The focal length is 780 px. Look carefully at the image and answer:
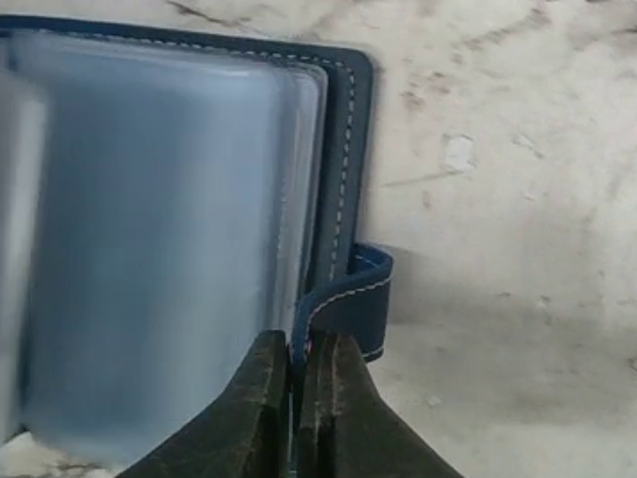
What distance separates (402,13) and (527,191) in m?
0.045

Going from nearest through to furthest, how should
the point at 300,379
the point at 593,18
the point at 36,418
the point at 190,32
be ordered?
1. the point at 300,379
2. the point at 593,18
3. the point at 190,32
4. the point at 36,418

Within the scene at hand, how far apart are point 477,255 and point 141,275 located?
0.076 m

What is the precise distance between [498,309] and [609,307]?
23 millimetres

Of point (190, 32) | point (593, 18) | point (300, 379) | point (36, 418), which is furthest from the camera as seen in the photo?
point (36, 418)

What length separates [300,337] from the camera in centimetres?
13.8

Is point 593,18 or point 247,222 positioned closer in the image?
point 593,18

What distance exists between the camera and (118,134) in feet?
0.562

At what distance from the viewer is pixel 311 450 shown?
8.9cm

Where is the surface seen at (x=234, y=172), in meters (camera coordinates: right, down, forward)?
(-0.018, -0.014, 0.169)

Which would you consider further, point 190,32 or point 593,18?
point 190,32

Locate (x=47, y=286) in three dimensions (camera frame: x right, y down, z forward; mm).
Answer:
(-63, 11, 182)

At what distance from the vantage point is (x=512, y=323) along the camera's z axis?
0.169 m

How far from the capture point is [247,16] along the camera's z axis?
0.542 ft

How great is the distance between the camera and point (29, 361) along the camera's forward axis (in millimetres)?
187

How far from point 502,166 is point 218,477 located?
0.103m

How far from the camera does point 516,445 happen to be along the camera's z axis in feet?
0.582

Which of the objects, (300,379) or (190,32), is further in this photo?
(190,32)

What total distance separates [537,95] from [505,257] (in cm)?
3.5

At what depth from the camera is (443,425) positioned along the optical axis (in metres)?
0.181

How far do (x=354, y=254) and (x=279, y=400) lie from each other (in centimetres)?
6.9

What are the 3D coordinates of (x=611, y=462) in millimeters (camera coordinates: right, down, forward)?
(67, 51, 173)

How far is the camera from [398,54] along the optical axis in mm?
159
